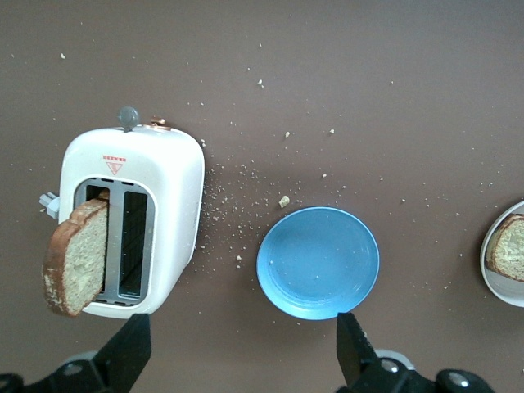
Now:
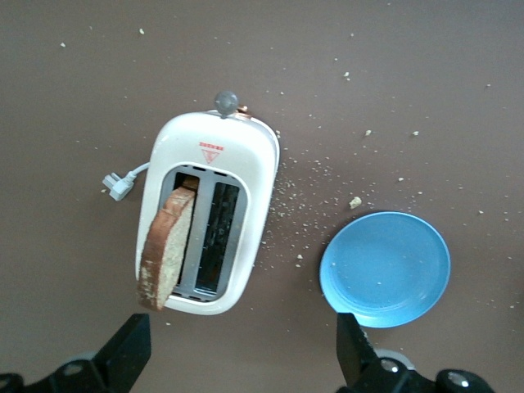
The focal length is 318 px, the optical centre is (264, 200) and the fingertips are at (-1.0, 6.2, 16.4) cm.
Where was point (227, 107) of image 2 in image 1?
[128, 121]
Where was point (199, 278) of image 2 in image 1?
[124, 284]
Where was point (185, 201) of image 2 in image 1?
[92, 211]
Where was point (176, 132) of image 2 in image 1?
[80, 147]
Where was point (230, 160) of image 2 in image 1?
[134, 169]
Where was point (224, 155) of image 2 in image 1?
[128, 166]
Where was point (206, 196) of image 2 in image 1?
[118, 205]
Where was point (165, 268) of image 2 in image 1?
[74, 275]
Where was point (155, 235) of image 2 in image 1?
[54, 244]
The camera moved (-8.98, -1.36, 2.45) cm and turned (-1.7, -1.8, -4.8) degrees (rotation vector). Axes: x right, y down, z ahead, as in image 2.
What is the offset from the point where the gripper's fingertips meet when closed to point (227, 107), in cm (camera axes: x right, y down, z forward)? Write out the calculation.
Same point in image 1: (128, 121)
Lens distortion: small
With the camera's turn undone = (128, 121) rotated by (1.7, 1.8, 4.8) degrees = (146, 101)
Disparity in x = 146 - 227 = -81 px
Pixels from centre = 146 - 264 = -118 px
Depth = (focal length * move right - pixels from centre * move ahead) / disparity = (318 * (-8.98) - (-118) * 2.45) / (-81) = (-2855.64 - (-289.1)) / (-81) = -2566.54 / (-81) = 31.7 cm
Right of the camera = (x - centre x) * depth / focal length = (227 - 264) * 31.7 / 318 = -3.7 cm
Down from the camera = (y - centre y) * depth / focal length = (107 - 200) * 31.7 / 318 = -9.3 cm
Offset = (right, down, depth) - fingertips = (-3.7, -9.3, 31.7) - (-1.0, 6.2, 16.4) = (-2.7, -15.5, 15.3) cm
Would closing now pinch that exact spot? no
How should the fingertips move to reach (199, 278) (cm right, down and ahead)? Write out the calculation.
Same point in image 1: (124, 284)
Lens distortion: small
With the camera's turn undone = (124, 284) rotated by (1.7, 1.8, 4.8) degrees = (131, 262)
Disparity in x = 131 - 199 = -68 px
Pixels from centre = 131 - 264 = -133 px
Depth = (focal length * move right - pixels from centre * move ahead) / disparity = (318 * (-8.98) - (-133) * 2.45) / (-68) = (-2855.64 - (-325.85)) / (-68) = -2529.79 / (-68) = 37.2 cm
Right of the camera = (x - centre x) * depth / focal length = (199 - 264) * 37.2 / 318 = -7.6 cm
Down from the camera = (y - centre y) * depth / focal length = (278 - 200) * 37.2 / 318 = 9.1 cm
Offset = (right, down, depth) - fingertips = (-7.6, 9.1, 37.2) - (-1.0, 6.2, 16.4) = (-6.6, 2.9, 20.8) cm
Would closing now pinch that exact spot? no
